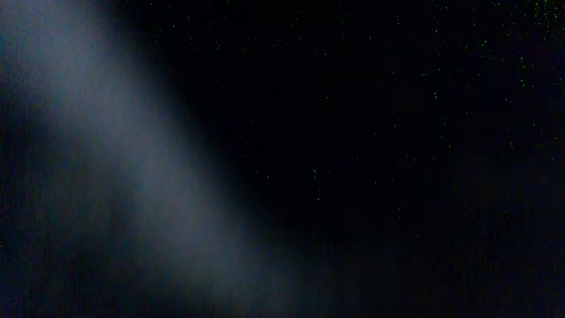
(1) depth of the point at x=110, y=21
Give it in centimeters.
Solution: ~1.9 cm
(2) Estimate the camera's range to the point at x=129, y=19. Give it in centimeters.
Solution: ~1.9 cm
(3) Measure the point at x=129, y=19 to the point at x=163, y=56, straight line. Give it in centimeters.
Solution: ~0.3 cm
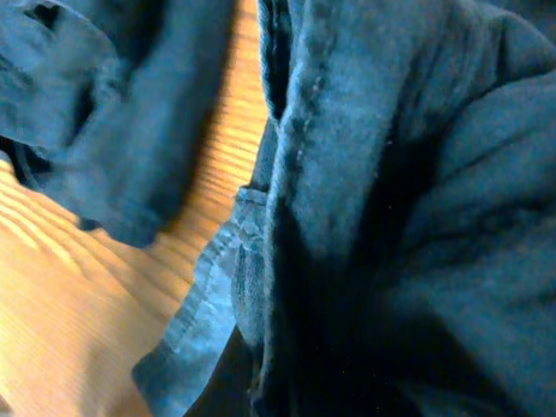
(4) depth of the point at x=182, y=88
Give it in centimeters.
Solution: ~23.3 cm
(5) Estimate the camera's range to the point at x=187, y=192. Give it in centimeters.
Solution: ~26.3 cm
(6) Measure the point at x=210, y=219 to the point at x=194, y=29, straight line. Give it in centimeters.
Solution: ~11.9 cm
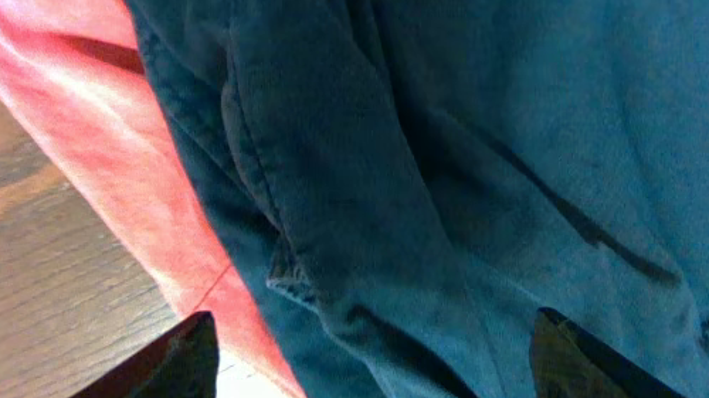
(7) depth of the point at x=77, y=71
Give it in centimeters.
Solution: ~14.5 cm
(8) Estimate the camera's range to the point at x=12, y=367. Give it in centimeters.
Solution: ~16.2 cm
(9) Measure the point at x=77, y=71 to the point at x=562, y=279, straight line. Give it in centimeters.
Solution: ~16.5 cm
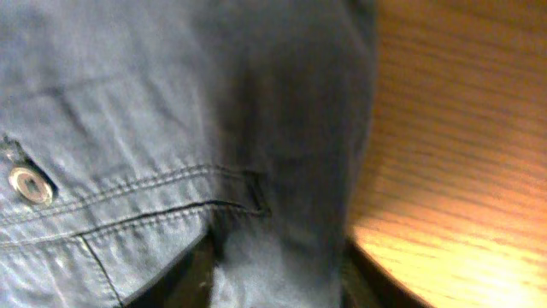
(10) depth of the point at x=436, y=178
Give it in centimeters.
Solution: ~8.6 cm
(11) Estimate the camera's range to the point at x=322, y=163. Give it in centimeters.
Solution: ~8.8 cm
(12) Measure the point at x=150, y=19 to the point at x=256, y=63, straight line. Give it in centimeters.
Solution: ~3.2 cm
